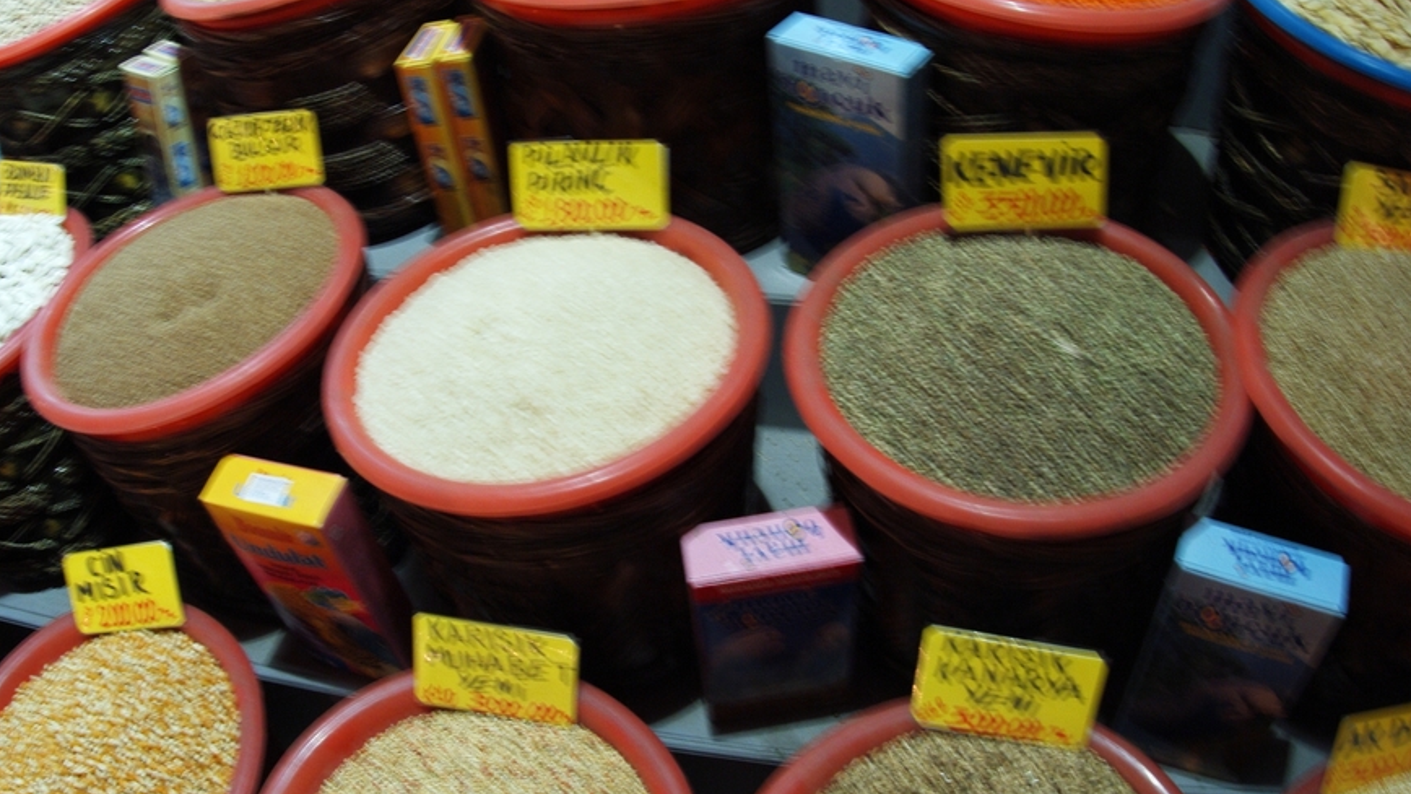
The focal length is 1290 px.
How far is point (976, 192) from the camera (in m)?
0.928
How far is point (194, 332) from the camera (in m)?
0.963
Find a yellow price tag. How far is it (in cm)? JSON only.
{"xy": [1008, 687], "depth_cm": 81.7}
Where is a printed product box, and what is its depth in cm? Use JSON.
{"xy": [1232, 650], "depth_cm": 80.0}
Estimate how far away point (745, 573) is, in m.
0.813
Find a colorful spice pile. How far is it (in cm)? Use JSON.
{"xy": [1018, 365], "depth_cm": 86.2}
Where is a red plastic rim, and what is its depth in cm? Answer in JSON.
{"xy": [992, 508], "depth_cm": 76.5}
